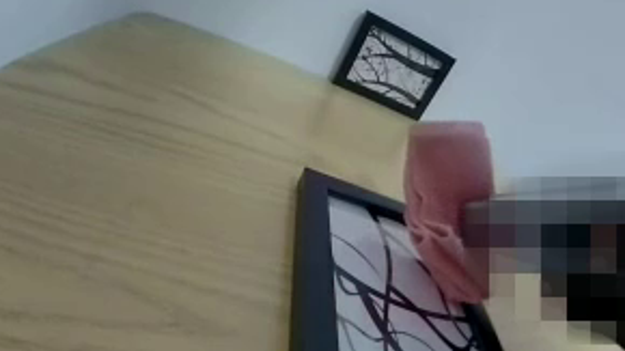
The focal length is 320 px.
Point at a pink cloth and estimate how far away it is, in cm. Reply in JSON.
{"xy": [449, 153], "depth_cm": 17.5}
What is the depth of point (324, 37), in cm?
41.6
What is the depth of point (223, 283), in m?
0.128
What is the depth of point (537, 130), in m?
0.526
